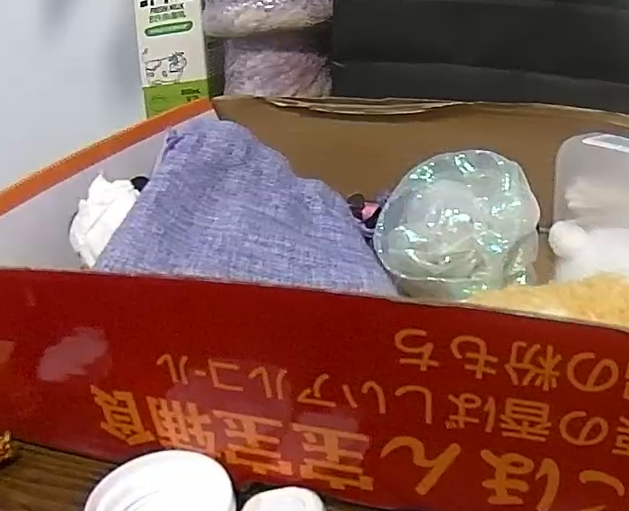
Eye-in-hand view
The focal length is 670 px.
point x=223, y=503 depth (meters) = 0.16
point x=378, y=409 depth (from camera) (meters) = 0.15
point x=256, y=162 camera depth (meters) = 0.28
distance from camera to point x=498, y=26 (meters) = 0.51
point x=354, y=87 to point x=378, y=409 dist (meters) = 0.47
point x=354, y=87 depth from viewpoint (meters) = 0.58
lens-to-point x=71, y=312 distance (meters) = 0.17
